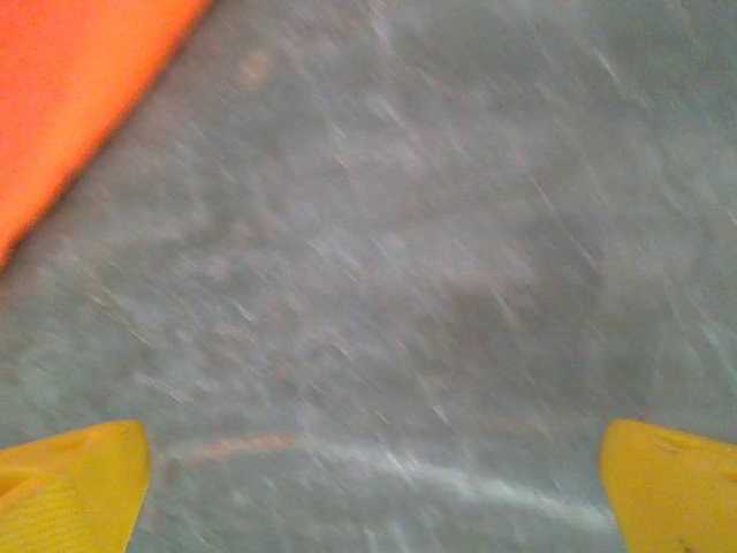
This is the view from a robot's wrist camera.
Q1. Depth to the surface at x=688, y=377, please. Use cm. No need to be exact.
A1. 14

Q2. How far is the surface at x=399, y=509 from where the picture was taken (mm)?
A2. 184

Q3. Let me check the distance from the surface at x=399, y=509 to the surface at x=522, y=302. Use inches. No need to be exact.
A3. 4

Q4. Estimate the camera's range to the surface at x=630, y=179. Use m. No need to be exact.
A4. 0.15

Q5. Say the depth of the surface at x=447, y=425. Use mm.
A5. 175

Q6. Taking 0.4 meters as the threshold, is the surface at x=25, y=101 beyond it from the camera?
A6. No.

